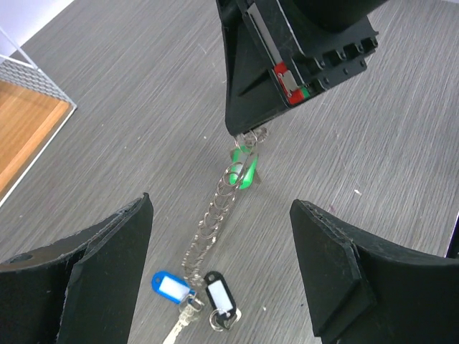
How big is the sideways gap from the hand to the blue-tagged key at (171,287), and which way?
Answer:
left by 2.2 in
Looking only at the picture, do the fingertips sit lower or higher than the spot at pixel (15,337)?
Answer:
higher
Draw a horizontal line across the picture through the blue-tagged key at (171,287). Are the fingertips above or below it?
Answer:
above
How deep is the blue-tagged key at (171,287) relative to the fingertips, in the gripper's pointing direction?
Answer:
0.5 in
